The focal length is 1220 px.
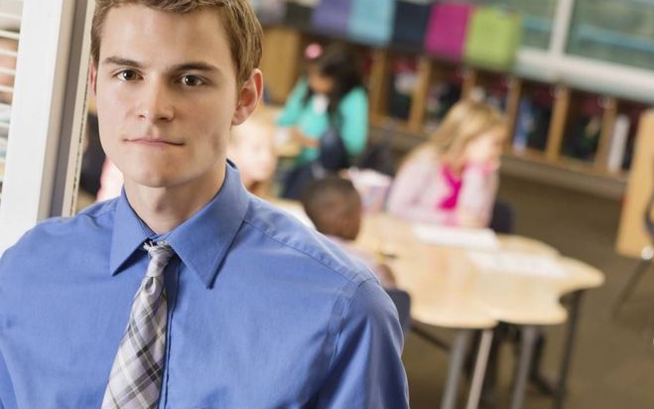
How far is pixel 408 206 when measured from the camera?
5468 millimetres

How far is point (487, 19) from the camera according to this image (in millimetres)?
10598

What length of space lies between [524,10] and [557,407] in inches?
263

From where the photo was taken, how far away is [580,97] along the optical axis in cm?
1030

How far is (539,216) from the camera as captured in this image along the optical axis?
8.98 metres

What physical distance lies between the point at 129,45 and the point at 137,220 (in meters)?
0.23

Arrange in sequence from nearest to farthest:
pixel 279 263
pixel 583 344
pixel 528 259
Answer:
pixel 279 263
pixel 528 259
pixel 583 344

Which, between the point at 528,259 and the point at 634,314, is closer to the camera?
the point at 528,259

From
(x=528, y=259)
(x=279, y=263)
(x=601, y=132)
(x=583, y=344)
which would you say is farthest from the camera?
(x=601, y=132)

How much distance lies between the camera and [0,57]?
6.75 feet

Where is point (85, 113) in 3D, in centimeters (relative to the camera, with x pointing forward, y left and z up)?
(200, 39, 15)

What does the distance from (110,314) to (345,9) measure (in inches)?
373

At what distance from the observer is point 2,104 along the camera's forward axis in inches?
80.9

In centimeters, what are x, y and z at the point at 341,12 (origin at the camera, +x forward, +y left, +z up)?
(1092, -13, 171)

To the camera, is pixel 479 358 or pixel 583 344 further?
pixel 583 344

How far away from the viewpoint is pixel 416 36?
1079cm

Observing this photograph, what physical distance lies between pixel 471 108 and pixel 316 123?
1.25 m

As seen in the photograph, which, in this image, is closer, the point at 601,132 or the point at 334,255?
the point at 334,255

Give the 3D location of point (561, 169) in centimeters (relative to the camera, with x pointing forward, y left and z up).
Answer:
(1021, -197, 30)

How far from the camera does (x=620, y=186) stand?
9.98m

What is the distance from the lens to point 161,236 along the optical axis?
1611mm

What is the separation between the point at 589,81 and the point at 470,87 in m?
1.02

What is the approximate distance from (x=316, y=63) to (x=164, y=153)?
5289 millimetres
